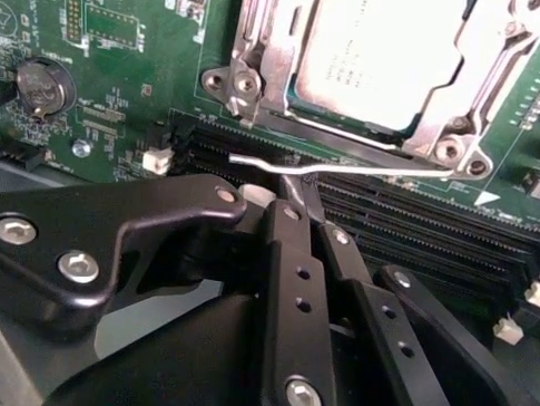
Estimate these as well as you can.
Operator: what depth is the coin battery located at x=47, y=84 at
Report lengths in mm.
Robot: 164mm
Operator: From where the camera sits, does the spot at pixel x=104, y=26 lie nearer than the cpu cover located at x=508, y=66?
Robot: no
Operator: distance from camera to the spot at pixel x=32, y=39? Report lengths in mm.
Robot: 162mm
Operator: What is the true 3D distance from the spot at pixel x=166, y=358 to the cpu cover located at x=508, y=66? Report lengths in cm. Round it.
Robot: 12cm
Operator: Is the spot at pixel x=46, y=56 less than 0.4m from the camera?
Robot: yes
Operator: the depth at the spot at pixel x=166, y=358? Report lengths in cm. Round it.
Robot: 7cm
